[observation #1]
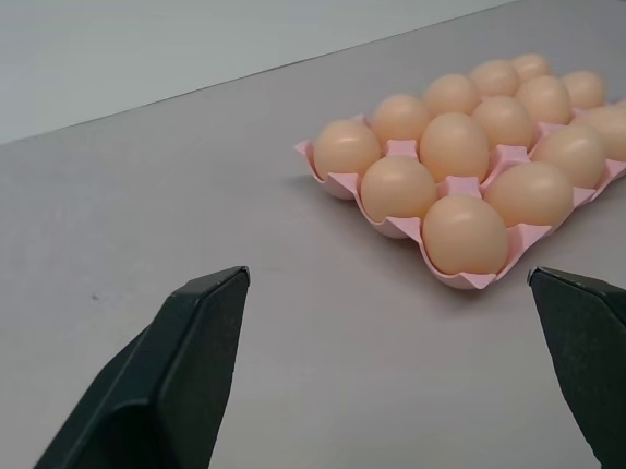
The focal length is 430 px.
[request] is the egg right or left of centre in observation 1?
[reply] Right.
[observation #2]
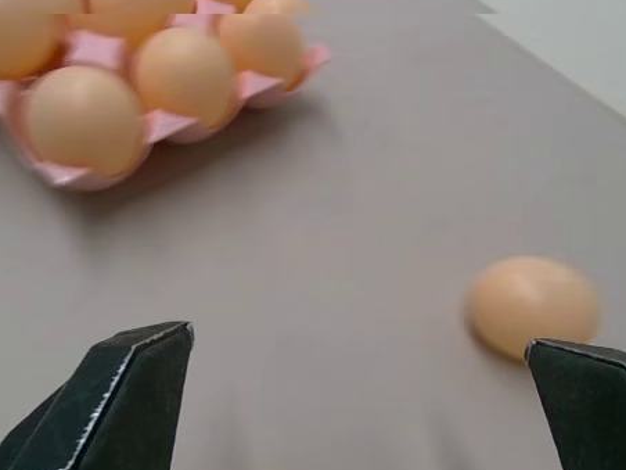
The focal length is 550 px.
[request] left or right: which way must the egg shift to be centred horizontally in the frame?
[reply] Right.
